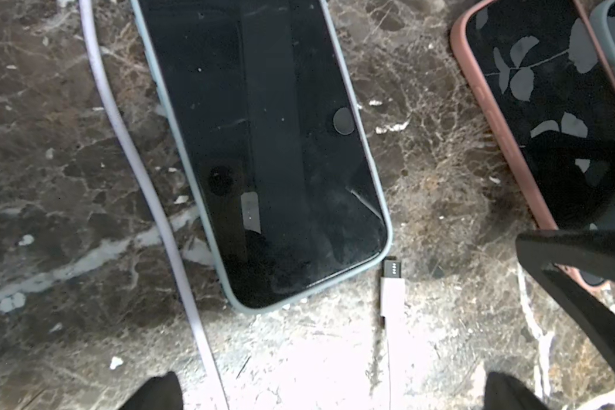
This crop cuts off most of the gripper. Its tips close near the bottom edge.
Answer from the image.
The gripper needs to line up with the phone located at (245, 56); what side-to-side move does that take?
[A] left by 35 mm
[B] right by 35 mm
[A] left by 35 mm
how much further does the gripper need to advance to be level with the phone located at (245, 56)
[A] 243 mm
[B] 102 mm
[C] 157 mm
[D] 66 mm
[B] 102 mm
